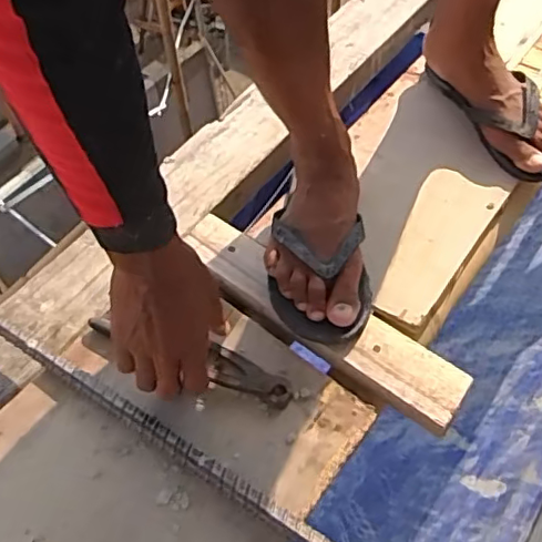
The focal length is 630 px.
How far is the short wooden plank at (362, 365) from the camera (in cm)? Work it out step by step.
Endpoints: (189, 230), (454, 419)
Physical span ≈ 33.9 cm
Apparent span = sqrt((454 - 189)^2 + (419 - 230)^2) = 325 px
Depth = focal length * physical span / apparent span = 630 * 33.9 / 325 = 65.7 cm
